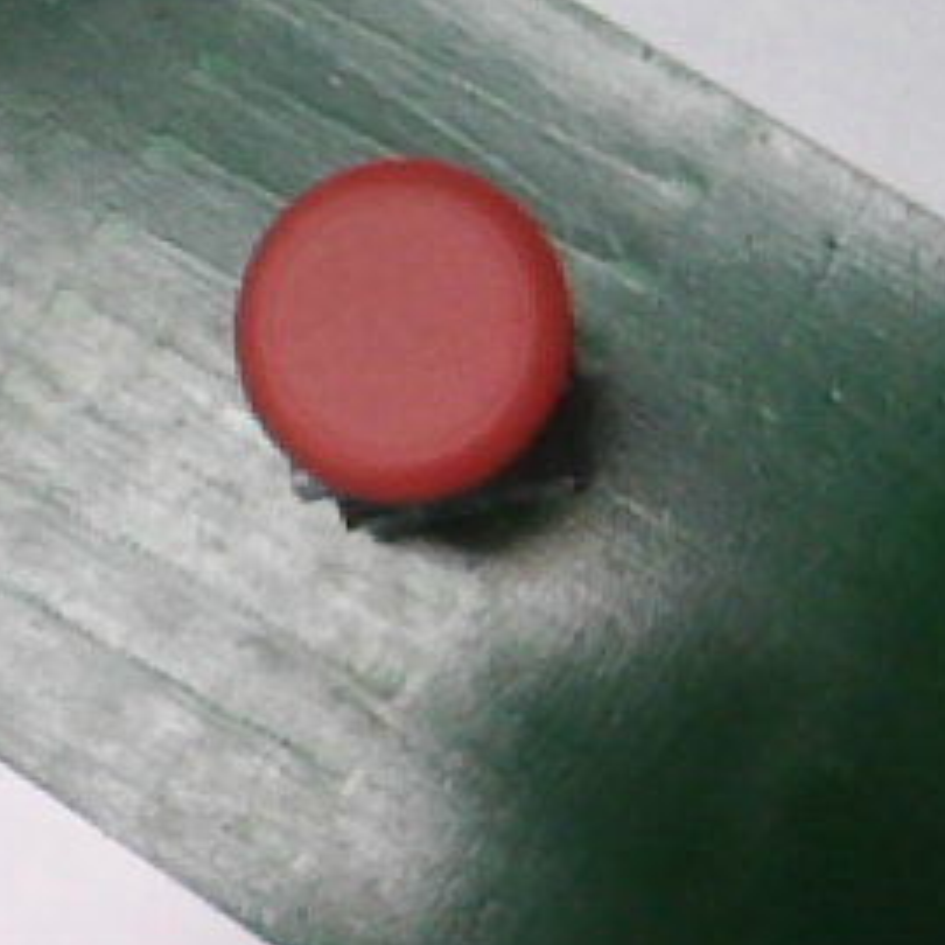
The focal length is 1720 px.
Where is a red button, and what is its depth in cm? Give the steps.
Position in the image: (404, 306)
Edge pixels: (406, 162), (406, 502)
Size in the image = 502 − 162 = 340 px
Real size ≈ 3.7 cm
Distance = focal length × real size / size in the image = 1720 × 3.7 / 340 = 18.7 cm
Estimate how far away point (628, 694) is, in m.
0.26
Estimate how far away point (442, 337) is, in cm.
18.5
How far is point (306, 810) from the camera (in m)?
0.26
